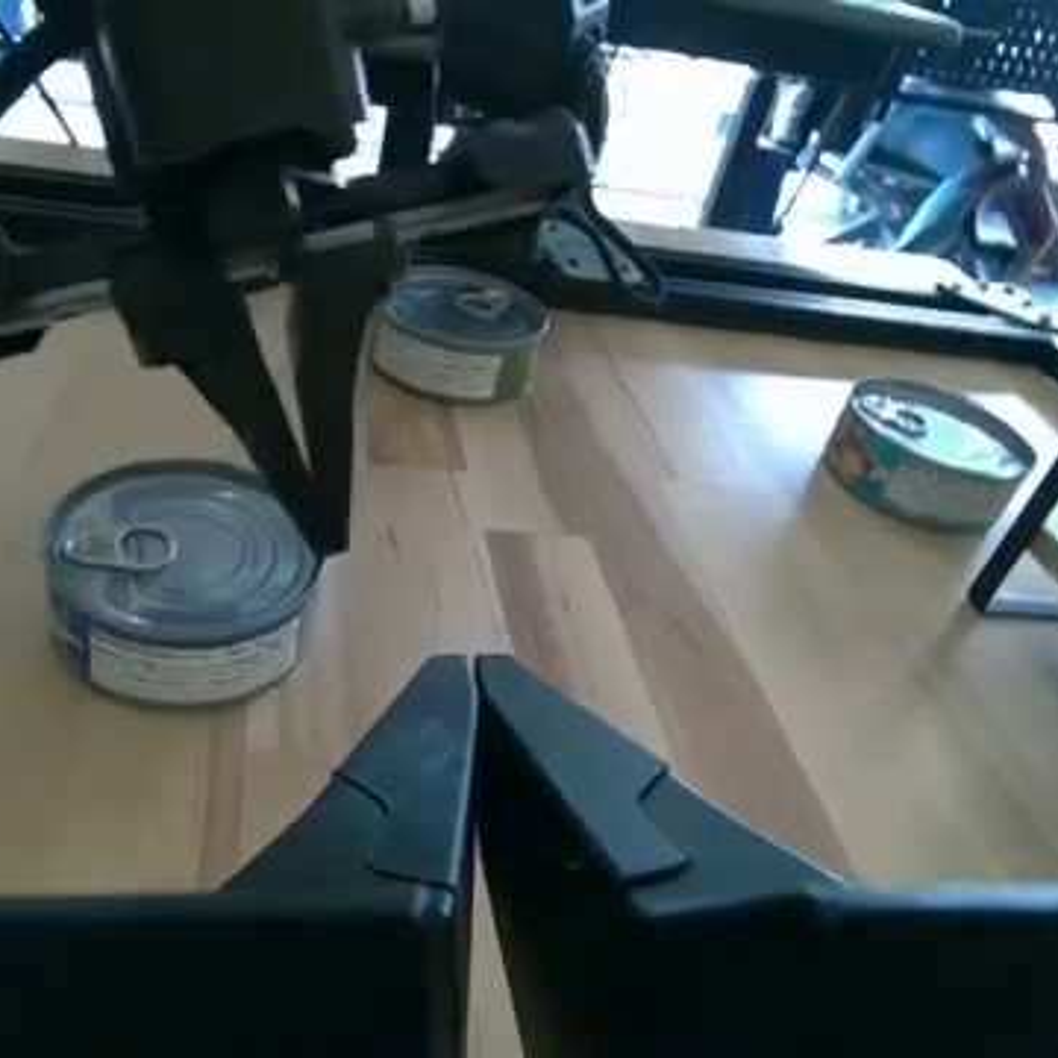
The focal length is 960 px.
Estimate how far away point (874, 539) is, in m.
0.417
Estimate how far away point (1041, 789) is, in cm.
31.2
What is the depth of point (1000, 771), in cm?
31.5
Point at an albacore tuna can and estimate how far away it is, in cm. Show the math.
Pixel: (180, 559)
Endpoints: (48, 584), (315, 584)
Size in the image = 315 - 48 = 267 px
Actual size: about 7.5 cm
Depth = focal length * actual size / size in the image = 960 * 7.5 / 267 = 27.0 cm
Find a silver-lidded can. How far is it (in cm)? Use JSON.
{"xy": [462, 324], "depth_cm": 45.3}
